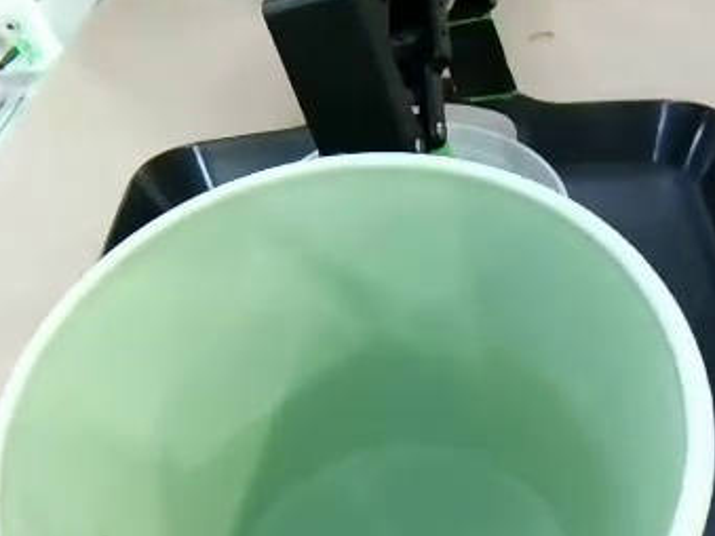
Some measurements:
Relative to the camera, the pale green cup located at (346, 480) sits at a depth of 157 mm.
The distance of pixel (625, 142) from pixel (391, 100) is about 184 mm.
Between pixel (260, 408) and pixel (625, 142), the nearer to the camera turns out to be pixel (260, 408).
Between pixel (334, 24) and pixel (197, 296), the object deeper in the scene is pixel (334, 24).
The depth of pixel (391, 100) is 204 mm.
The image puts pixel (239, 408) at a depth of 136 mm.
Seen from the camera, pixel (403, 353) lies at a depth of 142 mm.
